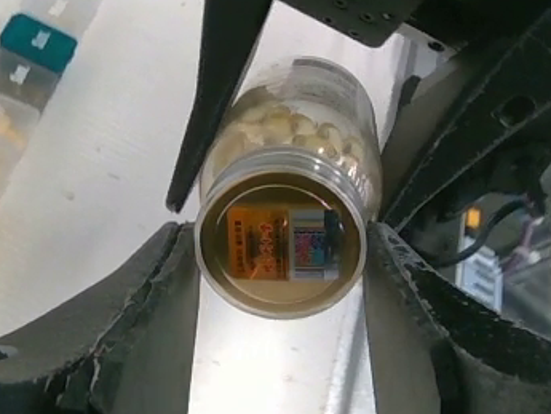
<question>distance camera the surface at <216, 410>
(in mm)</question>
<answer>~347 millimetres.</answer>
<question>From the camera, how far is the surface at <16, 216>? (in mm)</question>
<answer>~339 millimetres.</answer>
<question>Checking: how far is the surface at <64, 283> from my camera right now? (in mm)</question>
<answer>~337 millimetres.</answer>
